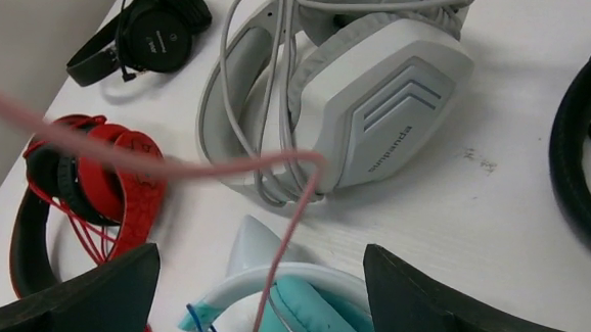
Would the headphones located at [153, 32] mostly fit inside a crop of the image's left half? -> yes
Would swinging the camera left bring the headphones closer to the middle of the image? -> yes
